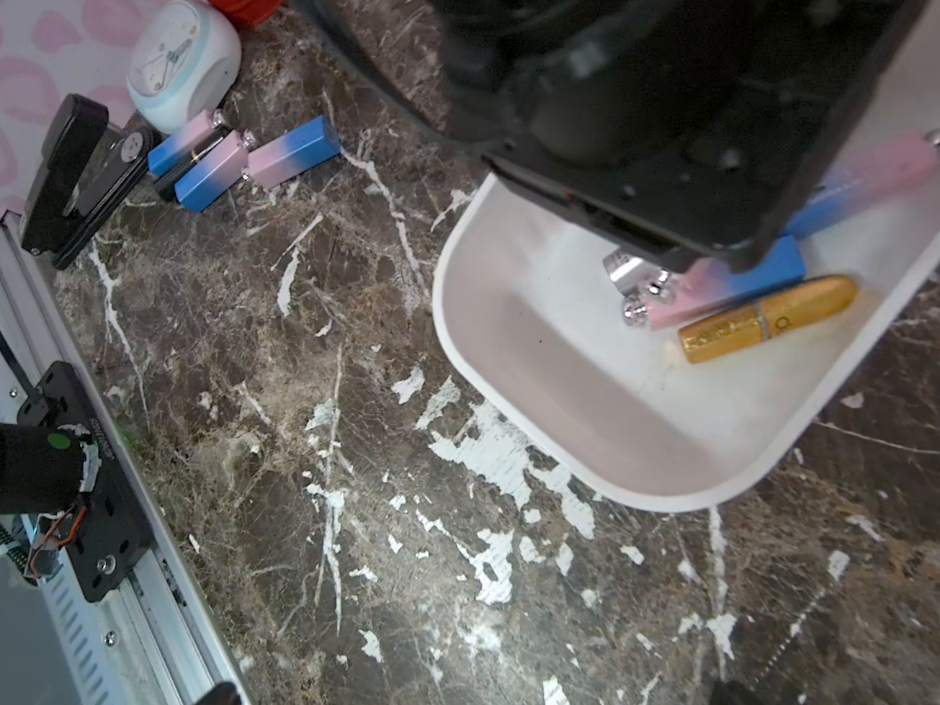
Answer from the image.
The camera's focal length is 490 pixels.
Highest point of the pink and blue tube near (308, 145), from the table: 2.1 centimeters.
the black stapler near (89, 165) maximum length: 13.2 centimeters.
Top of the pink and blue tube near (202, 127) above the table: 2.1 centimeters.
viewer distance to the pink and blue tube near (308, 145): 34.8 centimeters.
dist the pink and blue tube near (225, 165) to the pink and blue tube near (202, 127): 4.6 centimeters.
